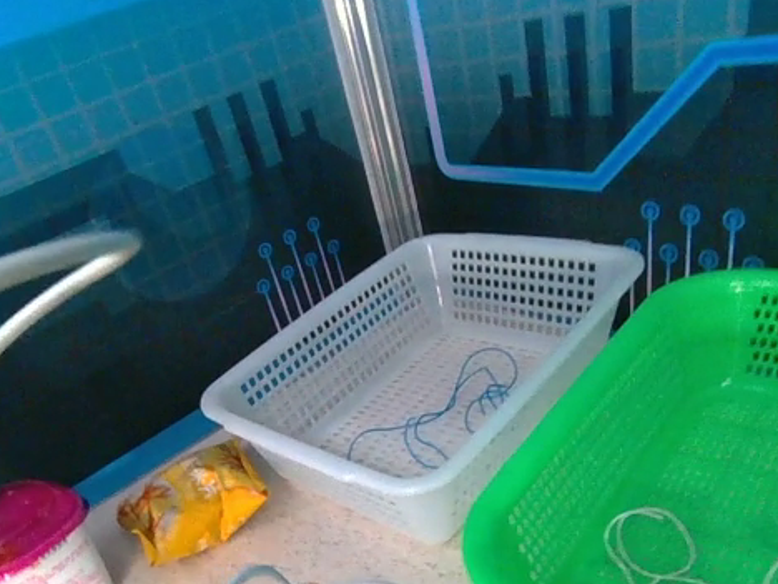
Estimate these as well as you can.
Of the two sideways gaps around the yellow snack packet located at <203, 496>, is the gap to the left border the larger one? no
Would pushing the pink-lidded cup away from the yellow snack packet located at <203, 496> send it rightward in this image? no
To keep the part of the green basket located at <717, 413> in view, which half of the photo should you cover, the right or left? left
